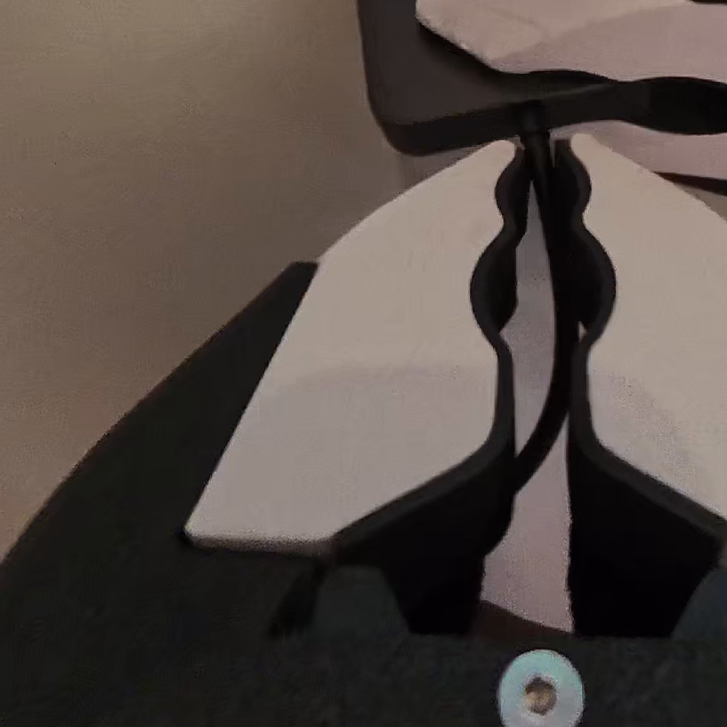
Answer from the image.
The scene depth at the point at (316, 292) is 9.4 cm.
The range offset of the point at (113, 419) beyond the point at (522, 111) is 13.6 cm.
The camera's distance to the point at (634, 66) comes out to 11.4 cm.
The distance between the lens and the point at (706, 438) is 6.8 cm.
